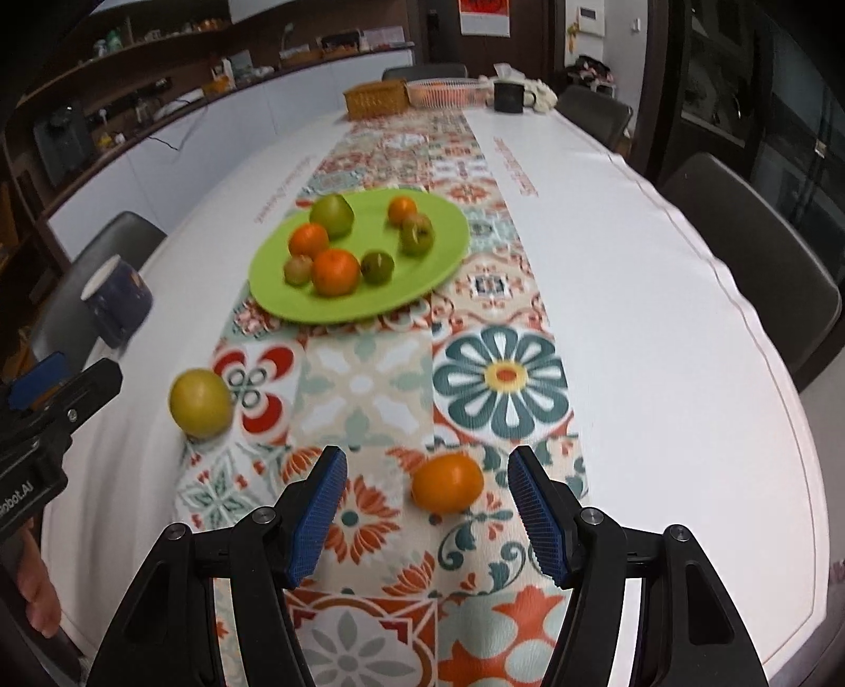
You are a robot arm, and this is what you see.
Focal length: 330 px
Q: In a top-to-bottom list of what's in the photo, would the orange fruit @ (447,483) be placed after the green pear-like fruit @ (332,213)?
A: Yes.
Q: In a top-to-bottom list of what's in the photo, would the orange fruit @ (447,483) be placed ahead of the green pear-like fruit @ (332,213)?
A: No.
